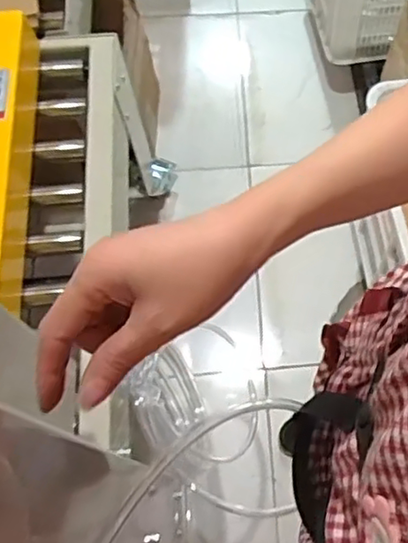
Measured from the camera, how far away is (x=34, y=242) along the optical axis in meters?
0.872

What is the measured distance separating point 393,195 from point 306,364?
41.02 inches

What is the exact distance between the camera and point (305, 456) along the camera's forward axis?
1.714 feet

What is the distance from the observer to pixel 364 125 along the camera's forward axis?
1.044ft

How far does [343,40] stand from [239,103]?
316mm

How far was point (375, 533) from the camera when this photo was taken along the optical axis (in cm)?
31.0

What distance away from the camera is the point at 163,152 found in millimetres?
1492

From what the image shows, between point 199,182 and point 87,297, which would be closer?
point 87,297

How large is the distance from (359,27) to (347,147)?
3.932 ft

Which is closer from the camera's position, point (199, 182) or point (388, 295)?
point (388, 295)

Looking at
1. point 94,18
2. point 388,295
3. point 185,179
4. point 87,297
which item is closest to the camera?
point 87,297

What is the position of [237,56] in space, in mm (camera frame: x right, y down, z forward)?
(91, -584, 1636)

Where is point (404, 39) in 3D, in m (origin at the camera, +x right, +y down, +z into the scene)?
(0.391, -0.454, 1.134)

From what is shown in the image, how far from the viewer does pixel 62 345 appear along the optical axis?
1.049ft

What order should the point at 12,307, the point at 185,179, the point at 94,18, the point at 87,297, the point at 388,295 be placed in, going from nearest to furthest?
the point at 87,297
the point at 388,295
the point at 12,307
the point at 94,18
the point at 185,179

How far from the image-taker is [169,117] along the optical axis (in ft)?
5.022

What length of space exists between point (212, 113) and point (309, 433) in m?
1.170

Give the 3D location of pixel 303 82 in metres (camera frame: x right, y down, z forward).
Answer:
(0.266, -0.507, 1.597)

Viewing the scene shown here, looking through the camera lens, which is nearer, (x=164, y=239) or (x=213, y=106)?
(x=164, y=239)

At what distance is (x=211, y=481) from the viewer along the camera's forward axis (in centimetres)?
121.9

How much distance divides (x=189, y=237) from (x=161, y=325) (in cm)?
4.5

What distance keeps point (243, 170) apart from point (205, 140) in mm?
122

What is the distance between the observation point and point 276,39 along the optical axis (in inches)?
65.26
